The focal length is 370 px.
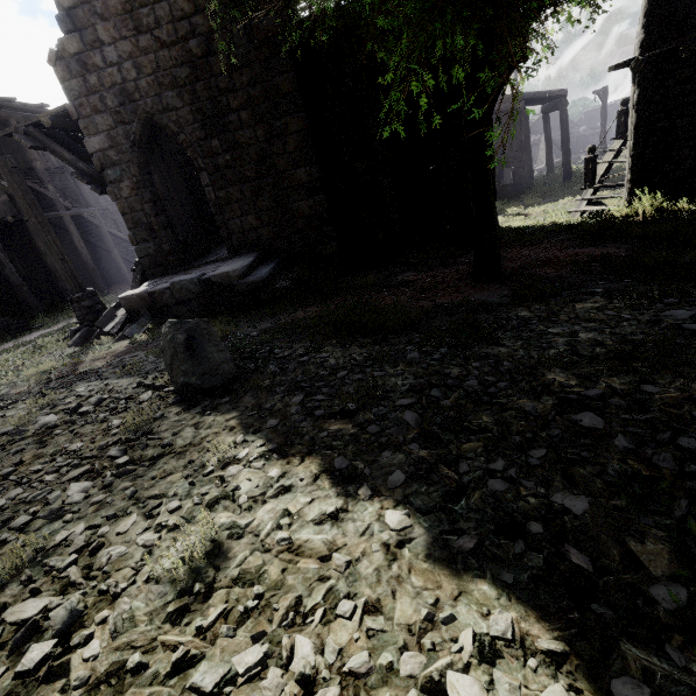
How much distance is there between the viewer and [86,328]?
10.4 meters

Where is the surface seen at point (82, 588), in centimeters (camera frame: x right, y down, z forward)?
(-160, 145, 220)

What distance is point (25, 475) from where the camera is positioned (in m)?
3.57

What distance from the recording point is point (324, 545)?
7.34ft

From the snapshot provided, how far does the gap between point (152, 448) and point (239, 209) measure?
8758mm

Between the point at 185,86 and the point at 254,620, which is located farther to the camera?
the point at 185,86

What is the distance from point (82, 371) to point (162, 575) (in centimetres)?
601

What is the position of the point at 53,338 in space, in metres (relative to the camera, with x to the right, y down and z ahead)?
(-8.71, -0.26, 10.85)

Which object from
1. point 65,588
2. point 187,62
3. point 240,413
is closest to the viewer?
point 65,588

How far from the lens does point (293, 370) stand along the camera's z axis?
15.9ft

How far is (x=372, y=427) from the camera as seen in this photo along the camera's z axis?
3.26 meters

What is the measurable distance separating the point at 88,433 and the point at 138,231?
884 centimetres

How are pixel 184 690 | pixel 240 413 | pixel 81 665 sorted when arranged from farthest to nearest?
pixel 240 413, pixel 81 665, pixel 184 690

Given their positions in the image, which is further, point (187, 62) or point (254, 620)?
point (187, 62)

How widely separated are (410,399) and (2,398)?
23.0 feet

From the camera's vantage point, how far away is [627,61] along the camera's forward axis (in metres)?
9.84

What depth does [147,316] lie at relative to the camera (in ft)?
31.5

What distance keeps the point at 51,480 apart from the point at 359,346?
3664 millimetres

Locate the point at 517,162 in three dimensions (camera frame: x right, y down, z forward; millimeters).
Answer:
(9971, -10928, 22351)

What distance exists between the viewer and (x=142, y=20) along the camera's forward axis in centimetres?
898

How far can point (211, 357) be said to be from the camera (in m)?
4.77

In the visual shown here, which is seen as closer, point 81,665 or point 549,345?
point 81,665

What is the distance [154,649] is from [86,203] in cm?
2816
